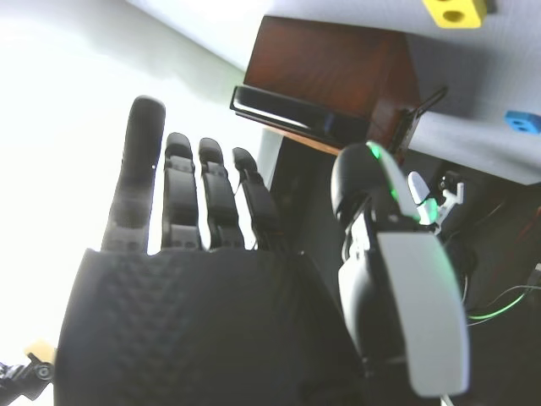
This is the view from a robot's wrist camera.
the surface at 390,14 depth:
180 millimeters
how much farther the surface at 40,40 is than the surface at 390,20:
126 millimeters
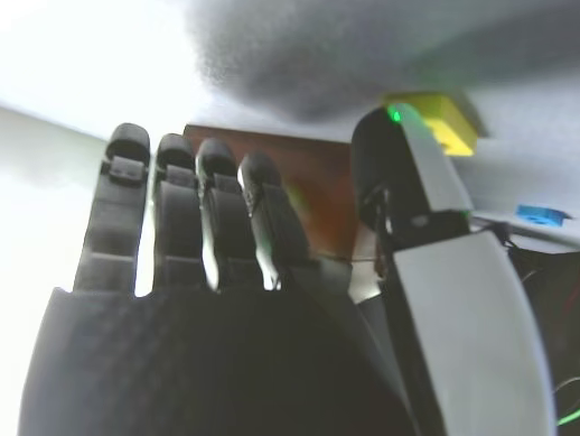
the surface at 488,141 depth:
154 millimeters
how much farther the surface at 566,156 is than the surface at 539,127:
22 millimeters
